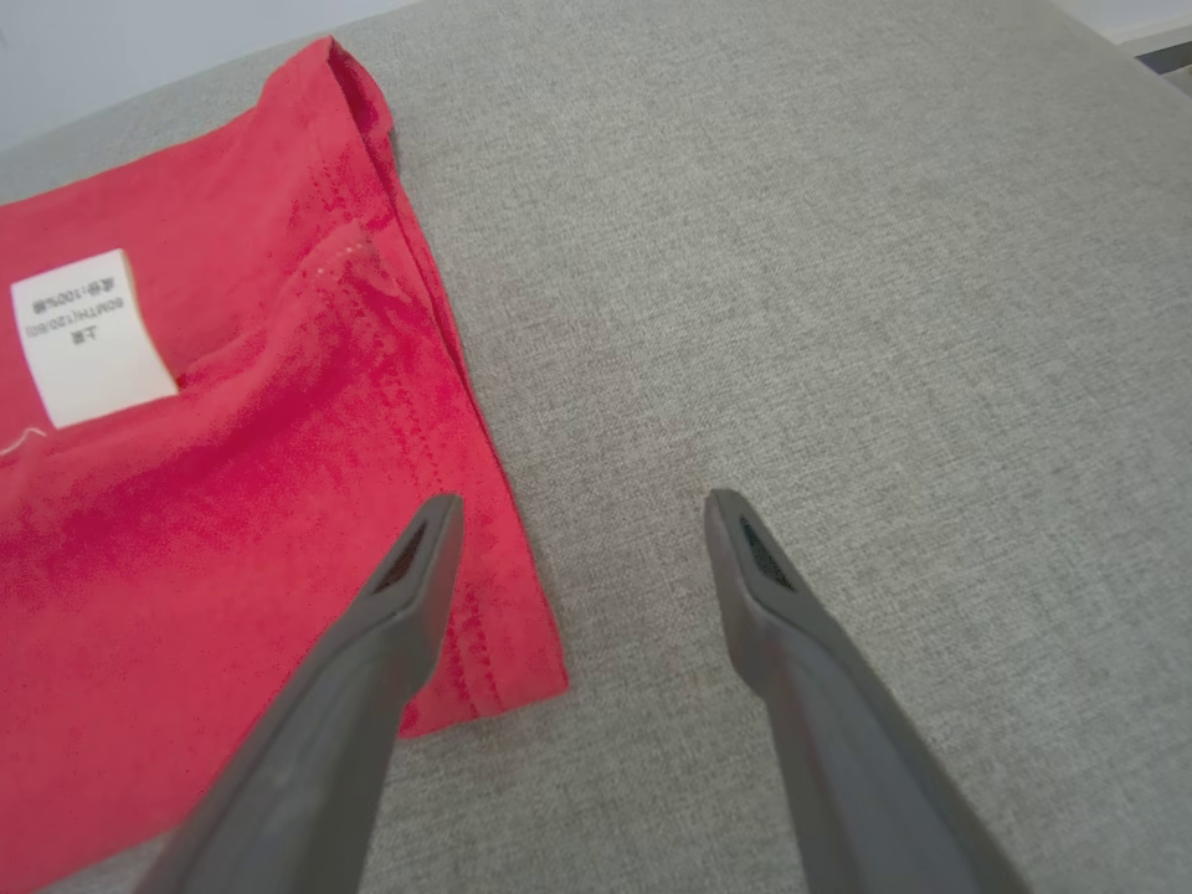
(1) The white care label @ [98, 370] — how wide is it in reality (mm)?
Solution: About 25 mm across.
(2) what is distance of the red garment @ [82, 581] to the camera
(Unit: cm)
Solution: It's 14.0 cm away.
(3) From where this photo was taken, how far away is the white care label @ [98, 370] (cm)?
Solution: Close to 13.0 cm.
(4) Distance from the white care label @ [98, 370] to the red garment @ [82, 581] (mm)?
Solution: I get 50 mm.
